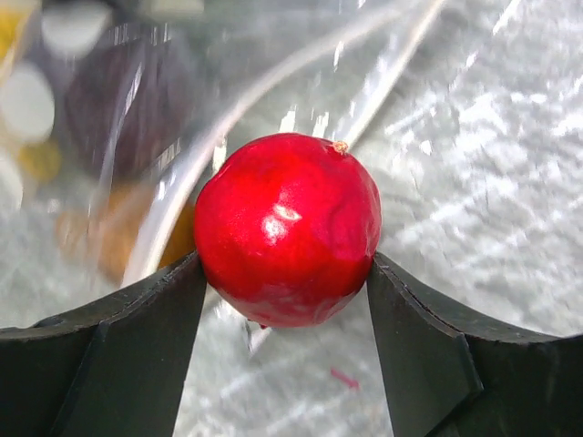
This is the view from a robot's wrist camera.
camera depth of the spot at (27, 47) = 23 centimetres.
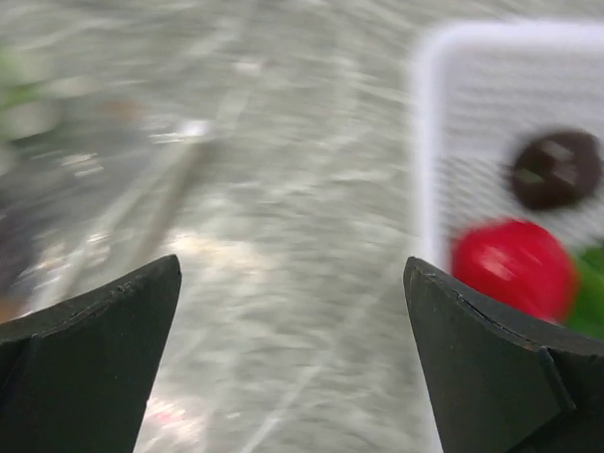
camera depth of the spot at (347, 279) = 30 centimetres.
